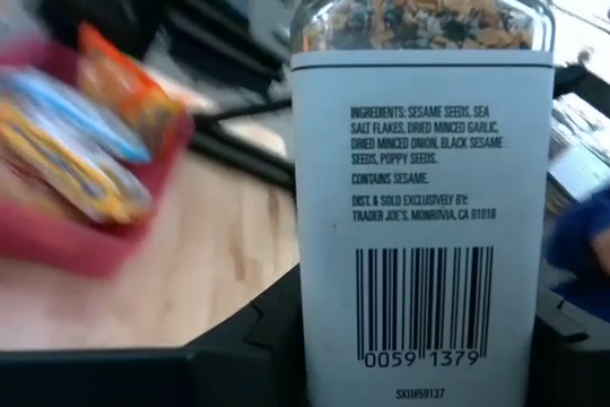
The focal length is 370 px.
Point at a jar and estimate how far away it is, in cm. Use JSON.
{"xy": [423, 72], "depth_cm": 5.6}
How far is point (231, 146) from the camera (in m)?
0.61
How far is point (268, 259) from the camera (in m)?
0.51
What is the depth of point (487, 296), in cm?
6.3
